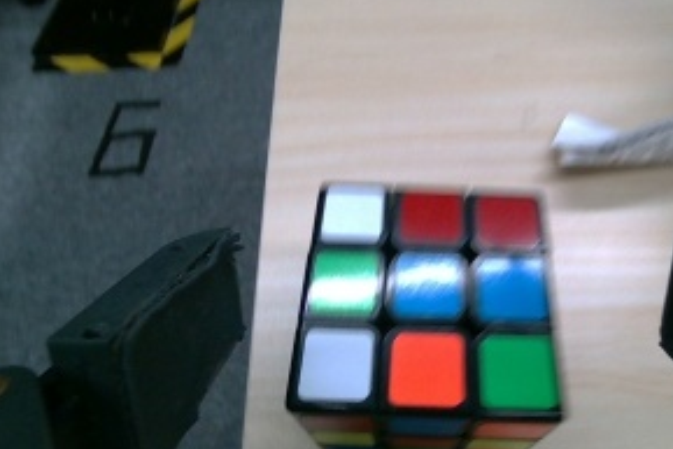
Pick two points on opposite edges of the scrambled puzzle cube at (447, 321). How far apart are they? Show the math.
Real size ≈ 5.4 cm
Edge pixels: (298, 319), (549, 324)
Size in pixels = √((549 - 298)² + (324 - 319)²) = 251 px
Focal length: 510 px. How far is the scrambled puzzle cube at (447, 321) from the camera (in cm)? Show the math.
Distance from the camera = focal length · real size / size in pixels = 510 · 5.4 / 251 = 11.0 cm
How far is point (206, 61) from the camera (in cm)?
118.6
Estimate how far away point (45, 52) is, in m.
1.19
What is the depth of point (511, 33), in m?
0.25
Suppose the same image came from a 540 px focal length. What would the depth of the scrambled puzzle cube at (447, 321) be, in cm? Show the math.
Distance from the camera = focal length · real size / size in pixels = 540 · 5.4 / 251 = 11.6 cm
